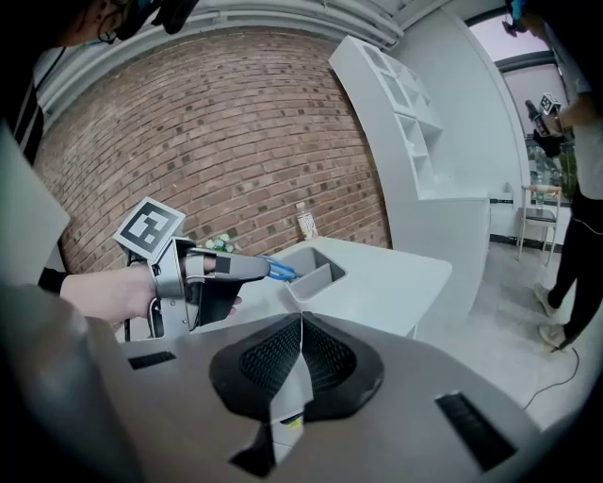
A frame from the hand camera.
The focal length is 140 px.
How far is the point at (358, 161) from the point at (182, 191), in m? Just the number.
1.013
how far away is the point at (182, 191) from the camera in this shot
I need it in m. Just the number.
0.513
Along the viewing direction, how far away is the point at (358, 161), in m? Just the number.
0.830
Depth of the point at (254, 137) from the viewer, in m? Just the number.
0.593
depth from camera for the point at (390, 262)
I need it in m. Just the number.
0.288
